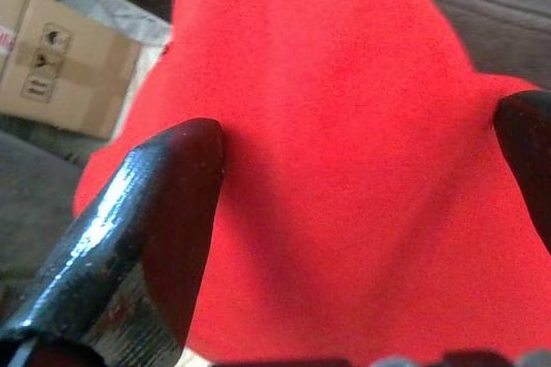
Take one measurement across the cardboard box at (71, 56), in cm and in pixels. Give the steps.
Physical size ≈ 22.9 cm
Opposite edges: (50, 123), (85, 17)
Size in the image = sqrt((85 - 50)^2 + (123 - 17)^2) = 112 px
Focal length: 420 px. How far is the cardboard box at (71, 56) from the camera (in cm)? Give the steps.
Distance from the camera = focal length * physical size / size in the image = 420 * 22.9 / 112 = 85.9 cm
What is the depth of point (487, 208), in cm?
9.9
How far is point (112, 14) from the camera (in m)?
1.097
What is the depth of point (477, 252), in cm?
9.9
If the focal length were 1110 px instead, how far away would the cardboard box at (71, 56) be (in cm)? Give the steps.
Distance from the camera = focal length * physical size / size in the image = 1110 * 22.9 / 112 = 227.0 cm
